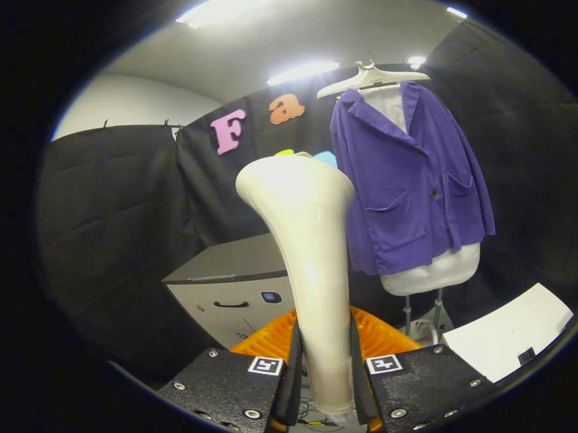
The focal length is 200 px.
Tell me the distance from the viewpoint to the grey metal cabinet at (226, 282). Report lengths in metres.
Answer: Close to 0.424 metres.
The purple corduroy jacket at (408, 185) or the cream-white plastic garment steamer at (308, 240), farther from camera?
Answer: The purple corduroy jacket is more distant.
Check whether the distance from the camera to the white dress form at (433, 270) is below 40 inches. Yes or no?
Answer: yes
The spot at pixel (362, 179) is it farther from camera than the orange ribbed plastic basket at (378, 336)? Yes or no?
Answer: yes
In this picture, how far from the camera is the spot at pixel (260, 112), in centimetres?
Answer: Roughly 108.5 centimetres.
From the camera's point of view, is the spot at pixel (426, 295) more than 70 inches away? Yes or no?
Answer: no
